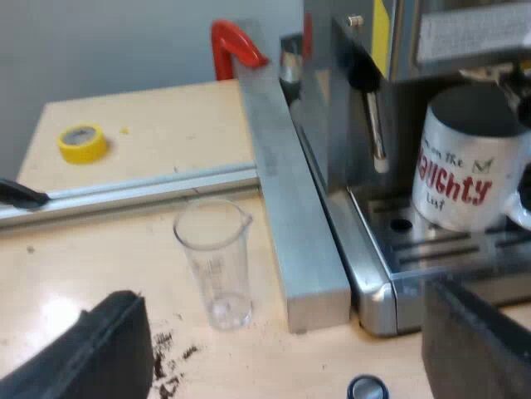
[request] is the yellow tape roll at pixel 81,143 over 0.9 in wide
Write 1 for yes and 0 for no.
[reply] 1
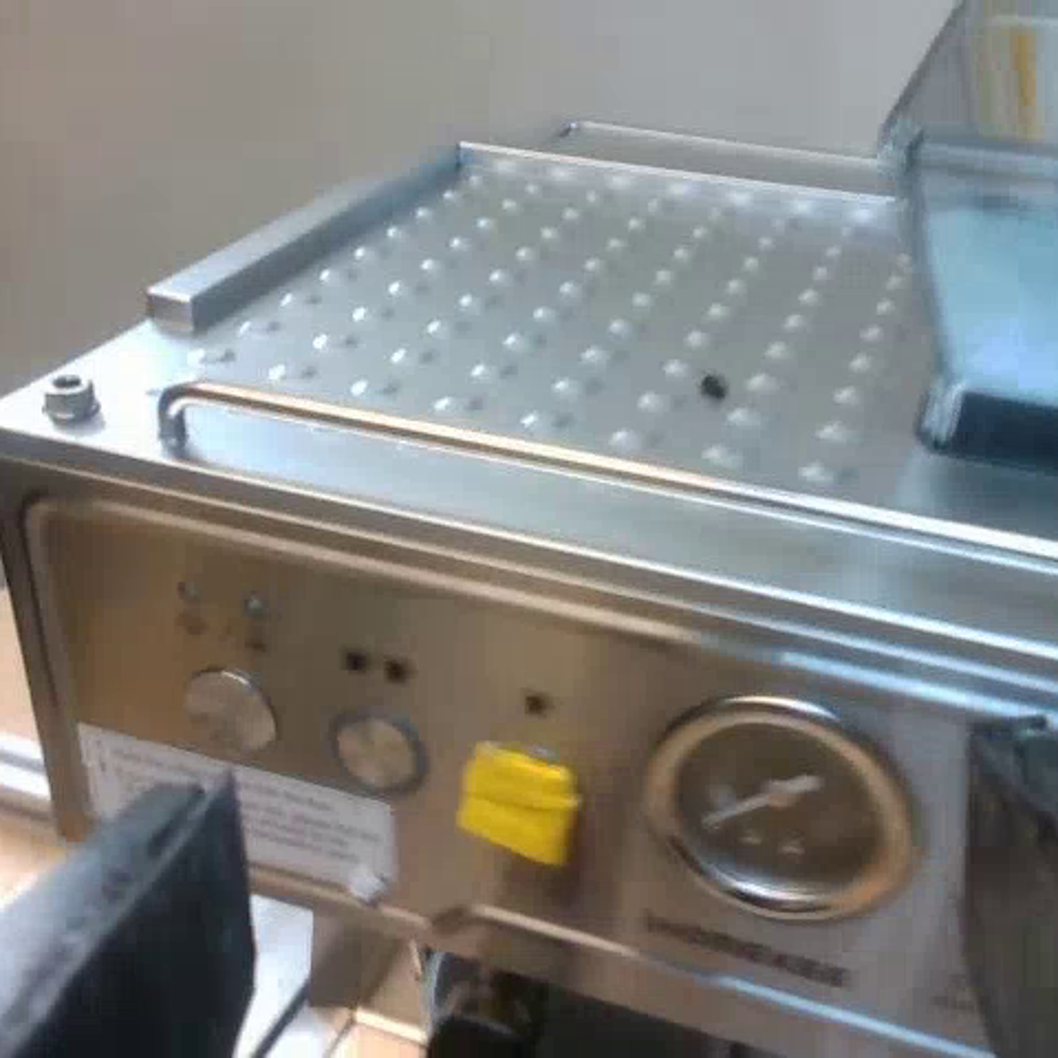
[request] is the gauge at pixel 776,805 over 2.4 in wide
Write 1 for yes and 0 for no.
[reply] 0
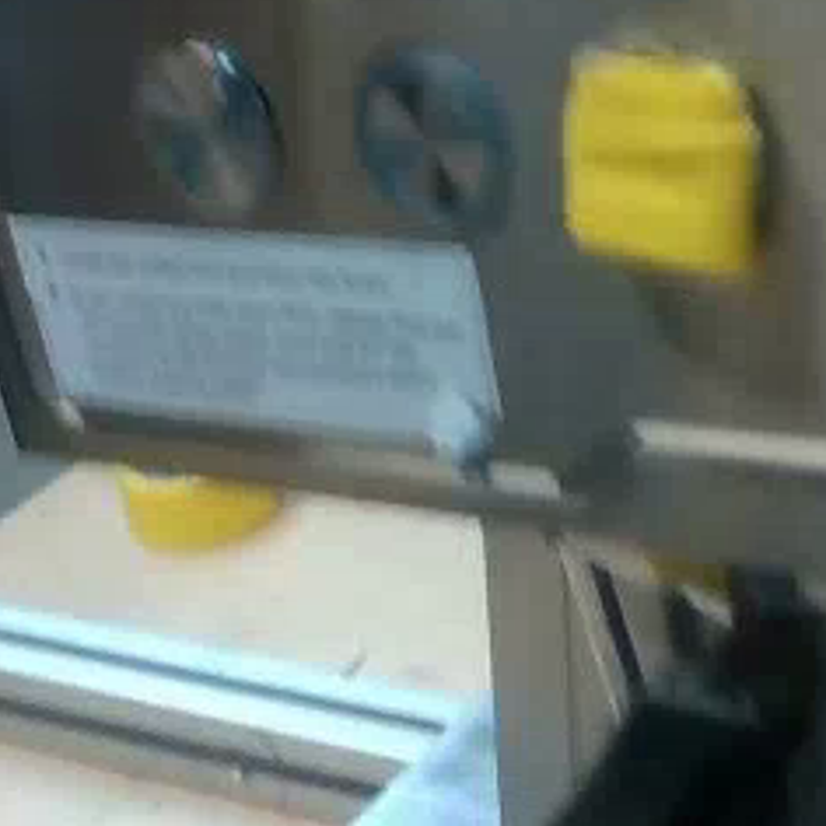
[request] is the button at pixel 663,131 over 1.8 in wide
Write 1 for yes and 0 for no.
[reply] 0
